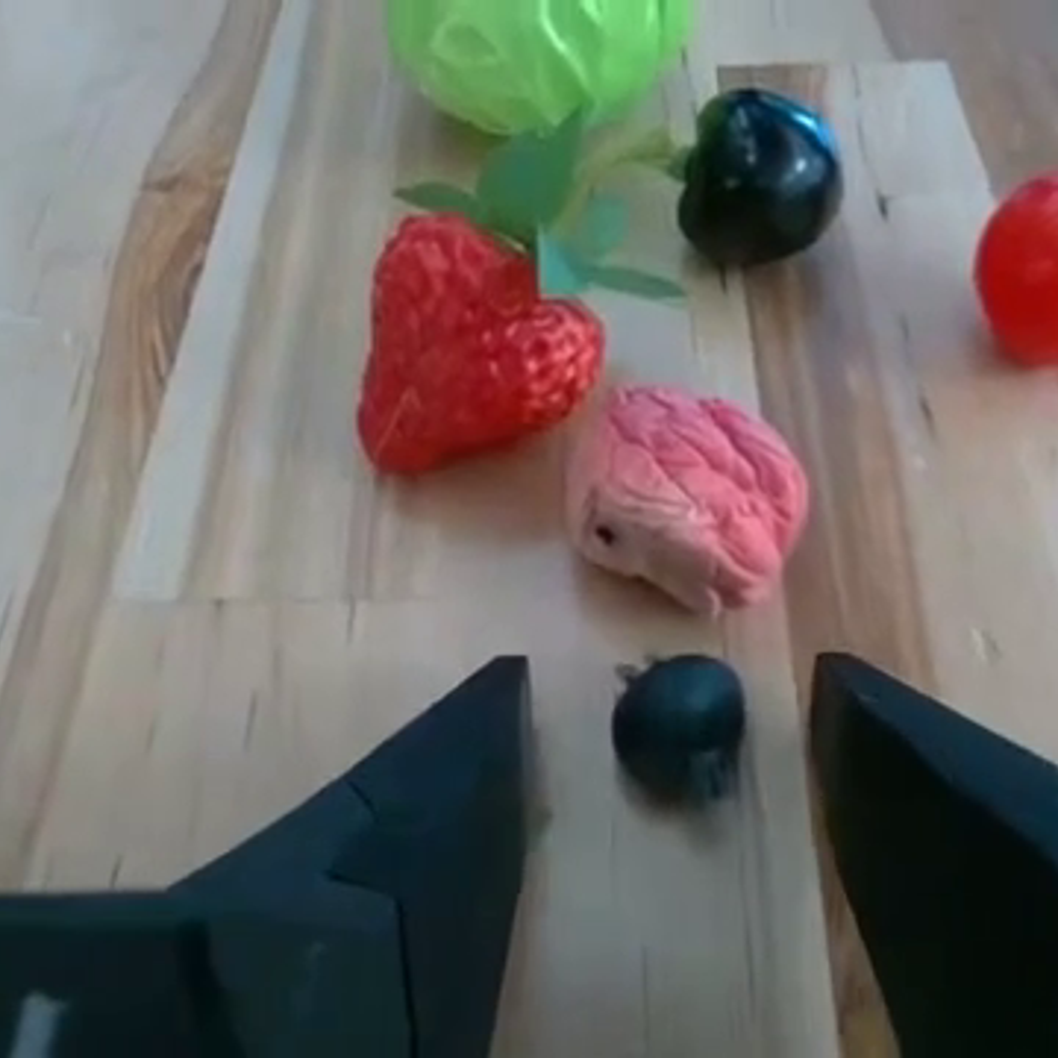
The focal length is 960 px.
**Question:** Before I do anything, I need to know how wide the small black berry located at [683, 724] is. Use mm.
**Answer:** 14

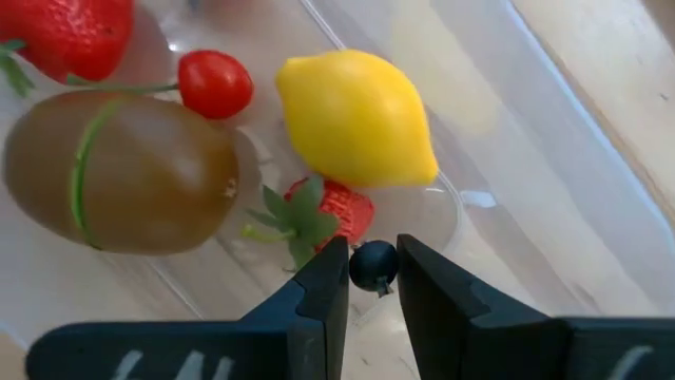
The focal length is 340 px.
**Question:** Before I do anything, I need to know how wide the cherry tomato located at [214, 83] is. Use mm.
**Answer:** 25

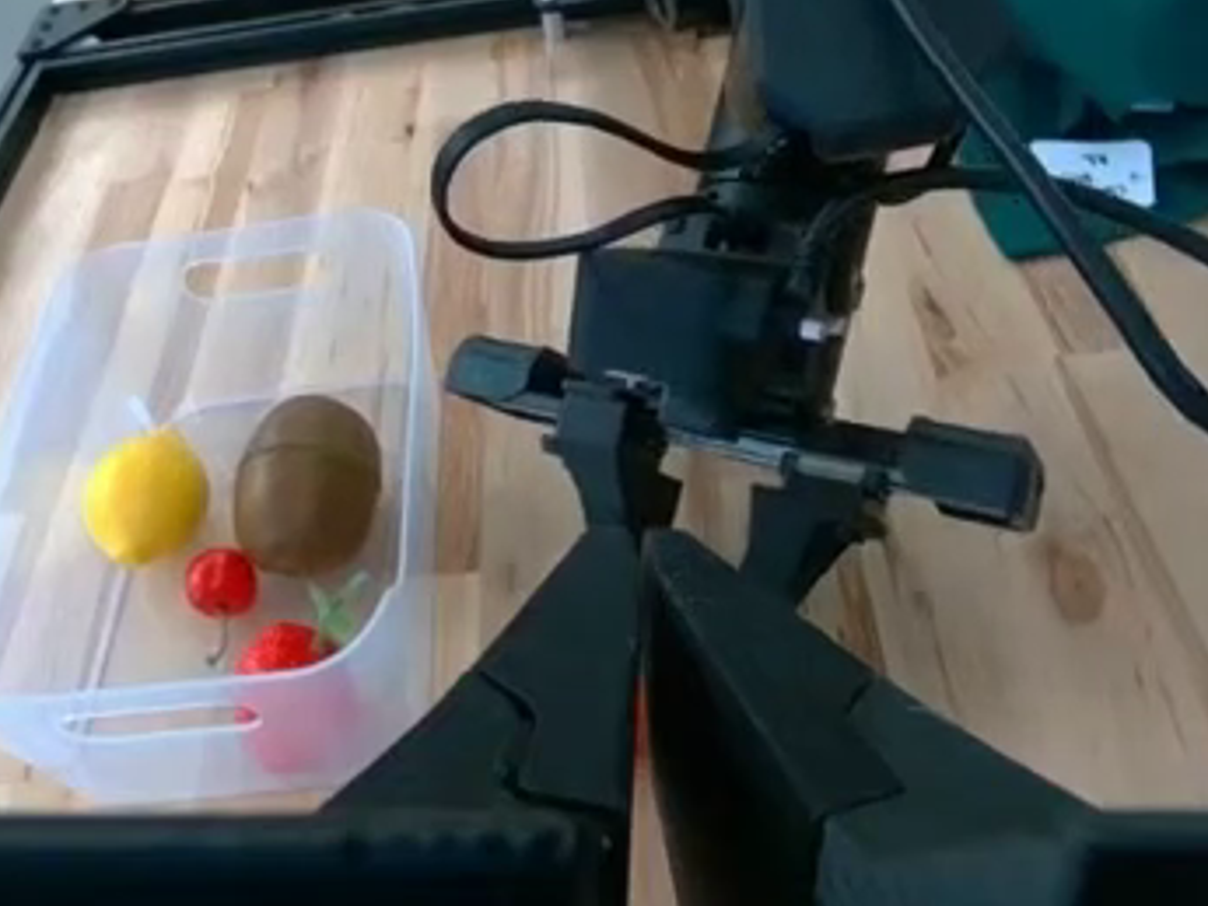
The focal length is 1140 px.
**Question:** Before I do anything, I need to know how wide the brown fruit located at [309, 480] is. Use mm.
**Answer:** 52

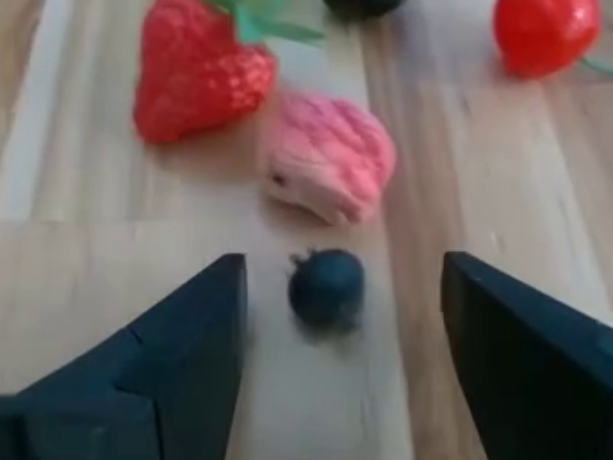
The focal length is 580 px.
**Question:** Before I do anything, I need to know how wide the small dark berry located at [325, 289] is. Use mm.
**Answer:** 15

